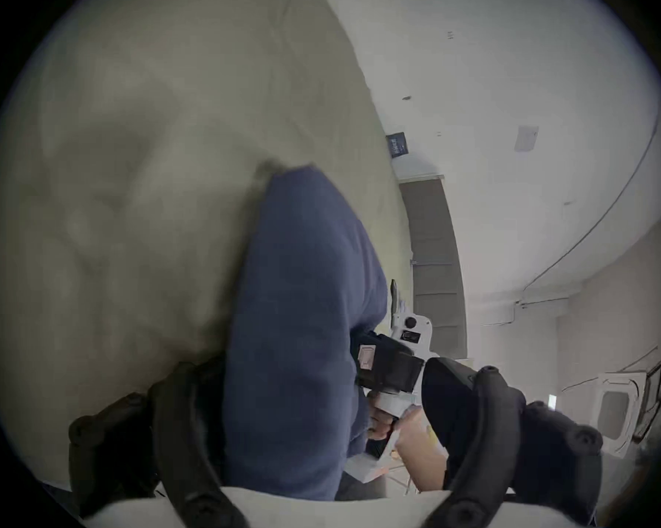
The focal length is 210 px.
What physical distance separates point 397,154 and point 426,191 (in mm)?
302

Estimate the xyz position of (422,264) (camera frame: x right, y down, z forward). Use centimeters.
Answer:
(48.4, -0.1, 103.2)

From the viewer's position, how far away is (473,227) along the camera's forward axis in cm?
176.4

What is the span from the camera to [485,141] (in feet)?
3.027

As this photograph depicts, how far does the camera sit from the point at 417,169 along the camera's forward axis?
1270 mm

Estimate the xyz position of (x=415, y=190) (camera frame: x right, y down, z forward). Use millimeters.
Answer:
(543, -479, 1232)

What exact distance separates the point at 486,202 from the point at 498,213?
9.40 inches

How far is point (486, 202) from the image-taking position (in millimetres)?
1421

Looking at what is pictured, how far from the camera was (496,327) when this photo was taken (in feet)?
10.871

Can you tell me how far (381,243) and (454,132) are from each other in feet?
3.531

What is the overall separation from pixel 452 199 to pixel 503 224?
77.7 cm

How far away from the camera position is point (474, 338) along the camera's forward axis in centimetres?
340.2

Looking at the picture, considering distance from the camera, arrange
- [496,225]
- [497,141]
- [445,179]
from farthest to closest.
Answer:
[496,225] > [445,179] > [497,141]

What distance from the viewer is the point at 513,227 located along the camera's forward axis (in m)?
1.617

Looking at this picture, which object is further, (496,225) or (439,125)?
(496,225)

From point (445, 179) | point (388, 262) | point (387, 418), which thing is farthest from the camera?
point (445, 179)

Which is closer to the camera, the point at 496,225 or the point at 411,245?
the point at 411,245

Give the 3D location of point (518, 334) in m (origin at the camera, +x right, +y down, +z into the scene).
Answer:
(3.932, 1.469, 3.053)

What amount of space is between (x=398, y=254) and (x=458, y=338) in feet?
1.792

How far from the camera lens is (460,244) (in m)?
2.077

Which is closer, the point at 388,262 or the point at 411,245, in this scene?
the point at 388,262

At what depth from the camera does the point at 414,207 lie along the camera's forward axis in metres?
1.182

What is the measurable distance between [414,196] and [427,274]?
536mm
